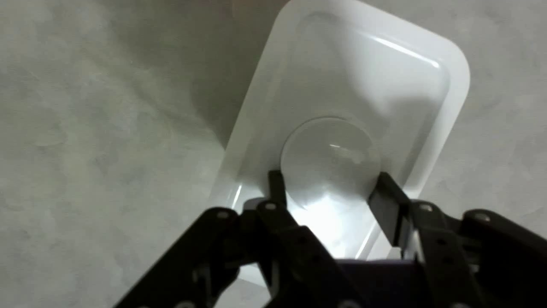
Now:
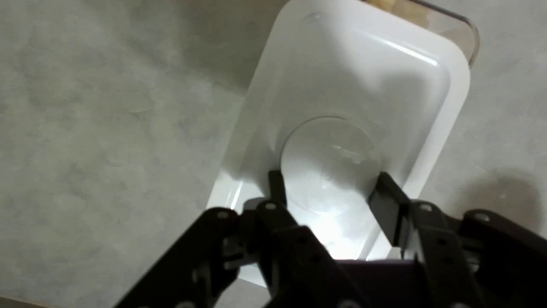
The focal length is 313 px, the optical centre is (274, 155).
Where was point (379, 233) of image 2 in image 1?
moved
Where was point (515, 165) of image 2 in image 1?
hidden
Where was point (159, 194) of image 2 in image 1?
[69, 246]
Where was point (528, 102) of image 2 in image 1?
[509, 150]
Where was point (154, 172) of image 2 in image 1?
[63, 218]
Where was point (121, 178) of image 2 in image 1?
[22, 224]
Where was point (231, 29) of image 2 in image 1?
[160, 51]
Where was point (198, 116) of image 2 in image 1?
[119, 153]
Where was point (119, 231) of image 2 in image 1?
[19, 289]
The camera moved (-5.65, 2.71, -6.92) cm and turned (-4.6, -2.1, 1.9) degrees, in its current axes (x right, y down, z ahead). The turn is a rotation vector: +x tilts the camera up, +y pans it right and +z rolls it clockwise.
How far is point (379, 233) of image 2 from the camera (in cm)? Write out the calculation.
Same point in image 1: it moved, so can't triangulate
Depth by eye ≈ 18.3 cm
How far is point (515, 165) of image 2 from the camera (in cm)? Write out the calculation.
Same point in image 1: hidden, so can't triangulate
Depth by eye ≈ 42.4 cm
